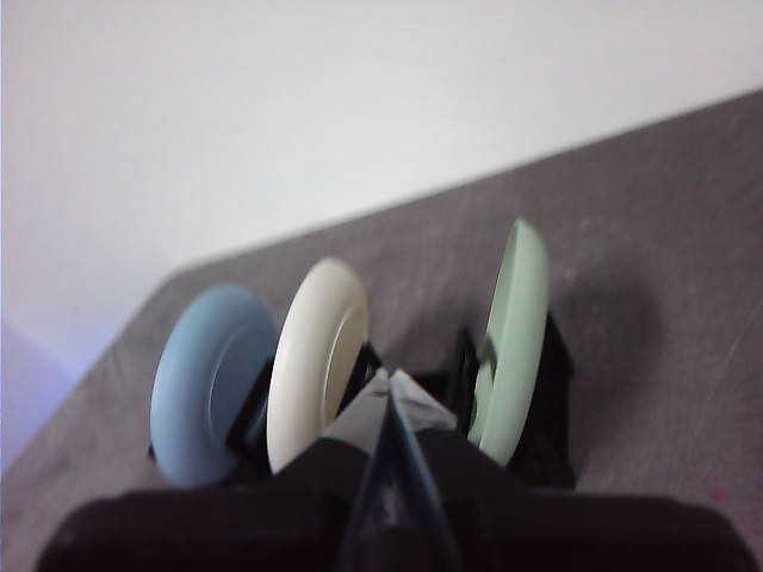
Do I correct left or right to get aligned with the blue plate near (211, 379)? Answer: left
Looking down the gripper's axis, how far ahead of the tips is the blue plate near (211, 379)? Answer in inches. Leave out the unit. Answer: 11.6
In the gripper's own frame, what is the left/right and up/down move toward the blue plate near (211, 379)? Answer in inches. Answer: left by 6.1, then down by 6.9
